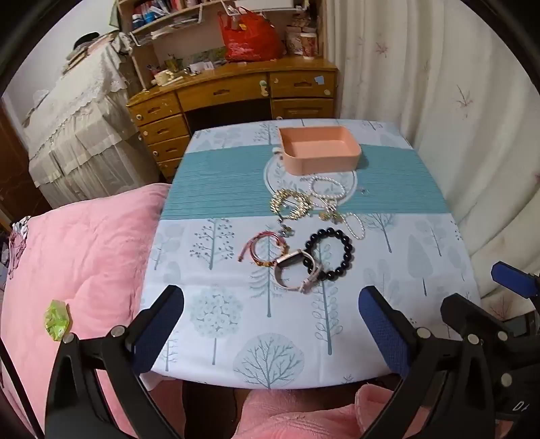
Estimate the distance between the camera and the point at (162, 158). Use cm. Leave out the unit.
121.7
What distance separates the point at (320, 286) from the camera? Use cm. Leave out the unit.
30.5
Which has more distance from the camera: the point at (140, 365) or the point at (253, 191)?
point at (253, 191)
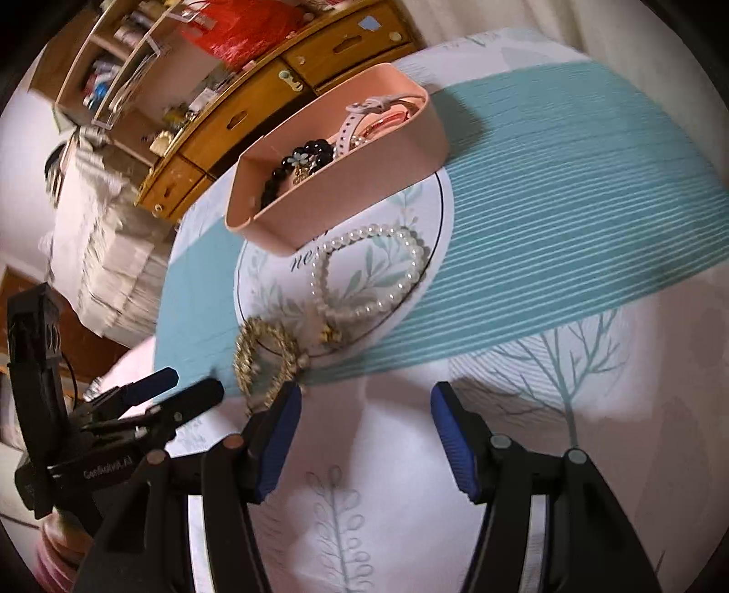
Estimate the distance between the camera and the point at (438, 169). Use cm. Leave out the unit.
16.6
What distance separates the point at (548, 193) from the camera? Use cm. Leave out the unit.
12.3
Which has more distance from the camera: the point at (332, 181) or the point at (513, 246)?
point at (332, 181)
